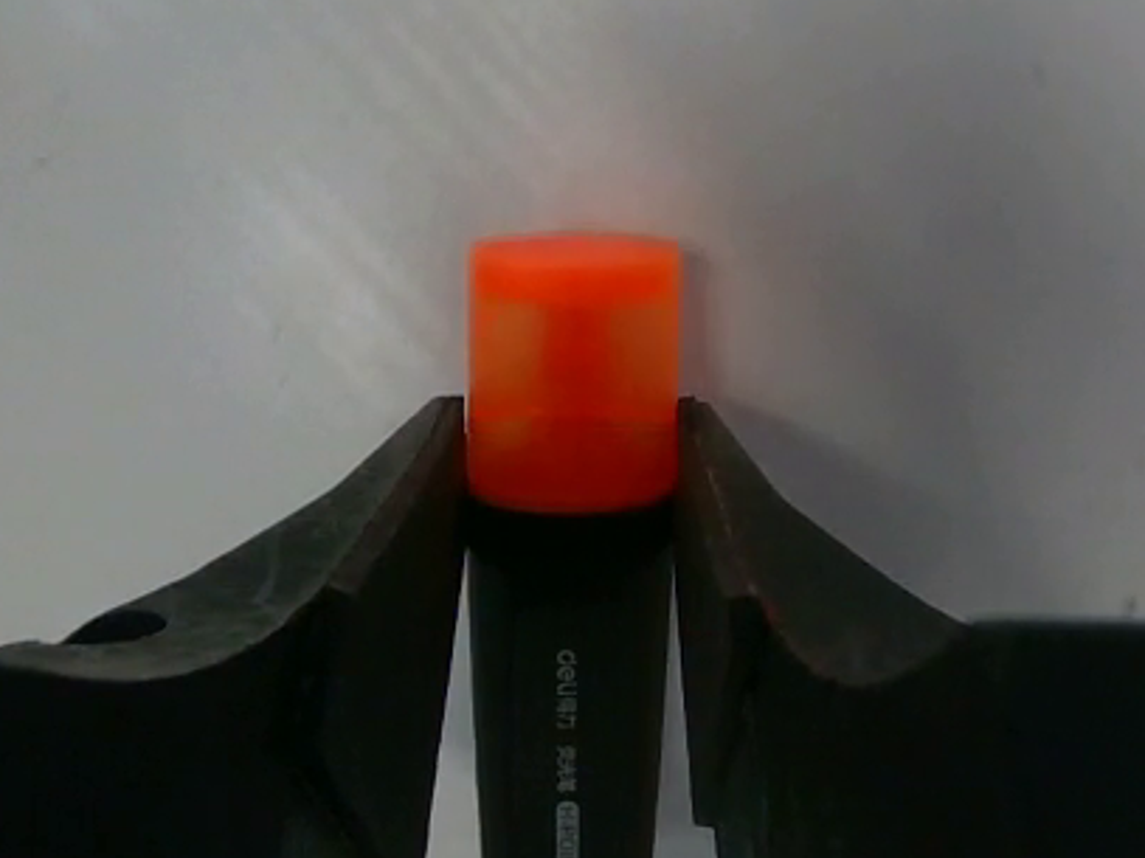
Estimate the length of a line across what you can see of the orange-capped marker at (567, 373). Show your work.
Physical size: about 2.5 cm
Endpoints: (471, 371), (677, 376)
Size in the image = sqrt((677 - 471)^2 + (376 - 371)^2) = 206 px
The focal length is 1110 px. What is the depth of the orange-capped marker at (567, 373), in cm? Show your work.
Distance from the camera = focal length * physical size / size in the image = 1110 * 2.5 / 206 = 13.5 cm
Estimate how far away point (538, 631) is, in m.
0.135
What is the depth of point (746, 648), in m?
0.069
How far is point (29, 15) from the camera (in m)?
0.152
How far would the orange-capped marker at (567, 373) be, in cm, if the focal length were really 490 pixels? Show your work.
Distance from the camera = focal length * physical size / size in the image = 490 * 2.5 / 206 = 5.9 cm
